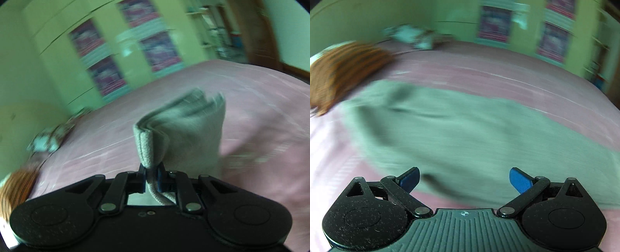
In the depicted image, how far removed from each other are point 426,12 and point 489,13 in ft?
2.397

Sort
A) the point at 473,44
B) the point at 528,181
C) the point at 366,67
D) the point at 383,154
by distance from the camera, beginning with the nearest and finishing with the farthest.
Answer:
the point at 528,181
the point at 383,154
the point at 366,67
the point at 473,44

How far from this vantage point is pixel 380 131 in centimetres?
21.2

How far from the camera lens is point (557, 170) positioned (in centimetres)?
19.5

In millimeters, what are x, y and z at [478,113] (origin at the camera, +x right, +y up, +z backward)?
(27, 37, -276)

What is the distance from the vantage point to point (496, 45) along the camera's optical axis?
1.523 m

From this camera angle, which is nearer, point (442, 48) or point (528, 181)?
point (528, 181)

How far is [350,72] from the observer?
0.318 metres

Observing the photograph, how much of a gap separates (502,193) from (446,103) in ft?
0.668

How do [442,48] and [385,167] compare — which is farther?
[442,48]

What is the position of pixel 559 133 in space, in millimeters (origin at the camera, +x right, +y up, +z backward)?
(206, 0, -269)

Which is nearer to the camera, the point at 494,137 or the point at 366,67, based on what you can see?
the point at 494,137

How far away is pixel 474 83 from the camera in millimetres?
411

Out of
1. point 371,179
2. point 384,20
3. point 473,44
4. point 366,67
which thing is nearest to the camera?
point 371,179

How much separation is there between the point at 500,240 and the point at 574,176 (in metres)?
0.223

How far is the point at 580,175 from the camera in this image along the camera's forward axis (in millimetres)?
186

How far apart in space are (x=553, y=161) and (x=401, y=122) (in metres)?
0.269

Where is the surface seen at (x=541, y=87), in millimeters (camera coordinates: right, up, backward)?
(286, 172, -469)

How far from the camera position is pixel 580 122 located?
332mm

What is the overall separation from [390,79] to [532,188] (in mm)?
474

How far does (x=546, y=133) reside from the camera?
0.866ft

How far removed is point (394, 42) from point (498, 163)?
0.930 meters

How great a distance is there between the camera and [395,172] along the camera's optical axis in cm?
16.5
